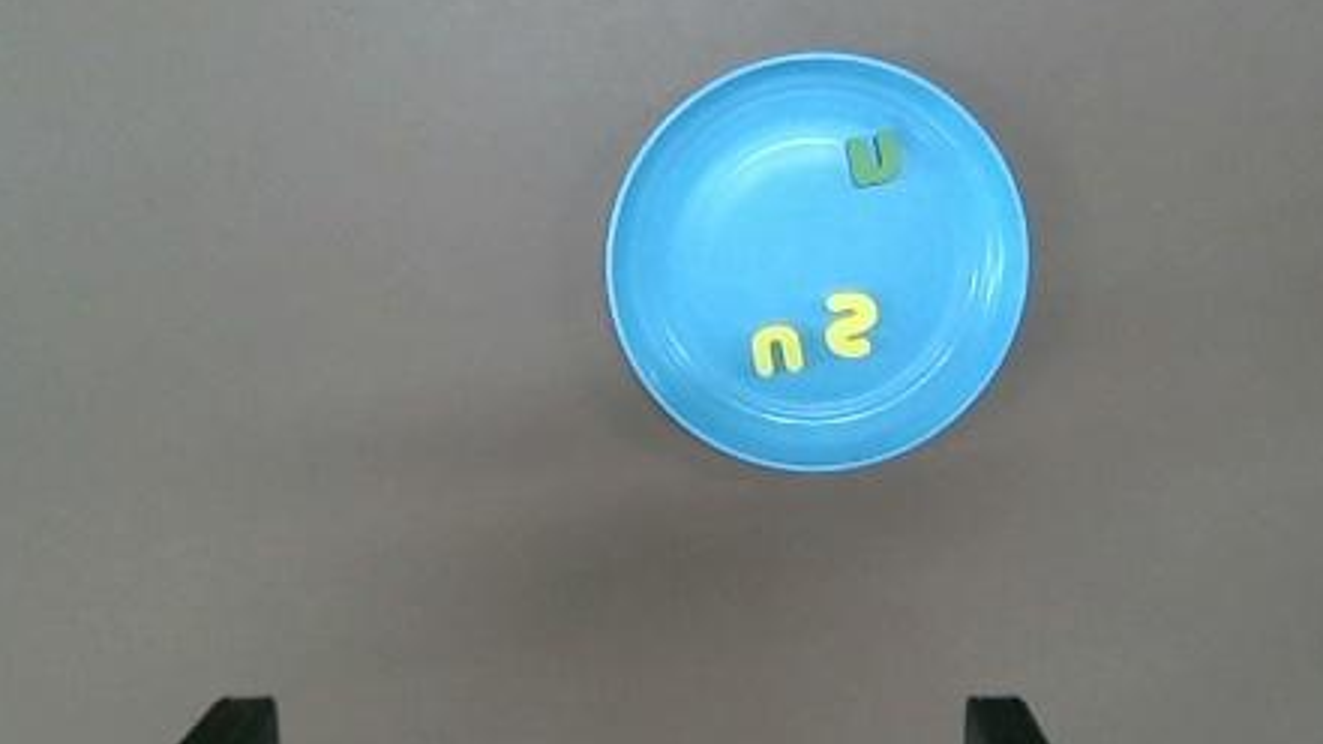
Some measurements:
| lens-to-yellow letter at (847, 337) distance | 56.2 centimeters. |
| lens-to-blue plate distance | 56.0 centimeters. |
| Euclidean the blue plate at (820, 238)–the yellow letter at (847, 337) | 5.0 centimeters. |
